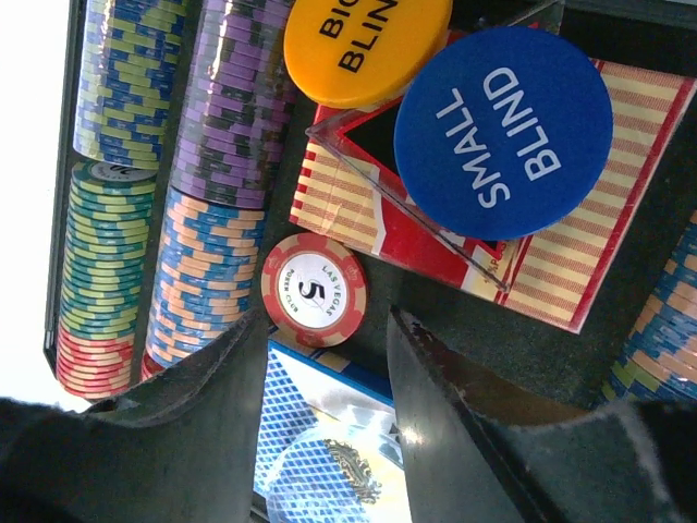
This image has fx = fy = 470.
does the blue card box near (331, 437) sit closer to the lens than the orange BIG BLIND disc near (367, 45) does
no
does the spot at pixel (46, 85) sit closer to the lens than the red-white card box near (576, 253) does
no
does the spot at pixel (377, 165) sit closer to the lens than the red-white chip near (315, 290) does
yes
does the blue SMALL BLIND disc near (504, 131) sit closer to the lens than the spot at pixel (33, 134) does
yes
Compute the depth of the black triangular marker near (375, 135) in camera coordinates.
12.8 cm
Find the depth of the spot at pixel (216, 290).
16.3 cm
